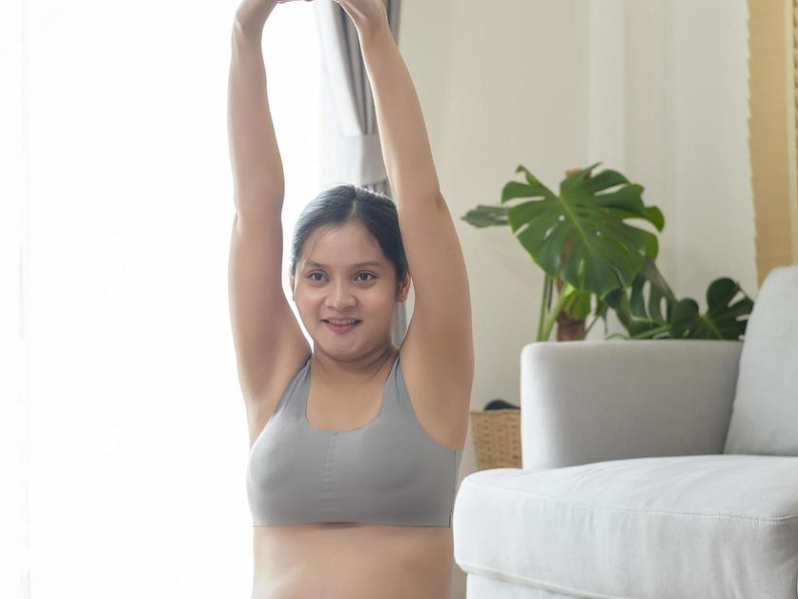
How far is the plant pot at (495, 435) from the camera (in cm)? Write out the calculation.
Endpoints: (495, 409), (495, 469)
True size ≈ 16.0 cm
Apparent size = 469 - 409 = 60 px
Focal length ≈ 1370 px
Distance from the camera = focal length · true size / apparent size = 1370 · 16.0 / 60 = 365.3 cm
